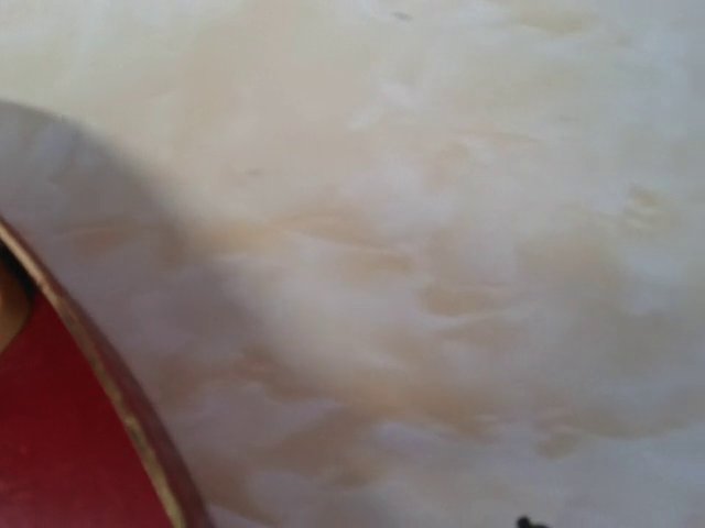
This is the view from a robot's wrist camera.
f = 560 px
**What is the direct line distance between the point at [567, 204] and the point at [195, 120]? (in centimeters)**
8.6 centimeters

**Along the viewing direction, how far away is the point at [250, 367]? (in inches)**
4.5 inches

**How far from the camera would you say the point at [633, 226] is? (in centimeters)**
10.6 centimeters

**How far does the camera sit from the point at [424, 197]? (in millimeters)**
115 millimeters

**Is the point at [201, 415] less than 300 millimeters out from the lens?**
yep

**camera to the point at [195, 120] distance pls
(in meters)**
0.128 meters

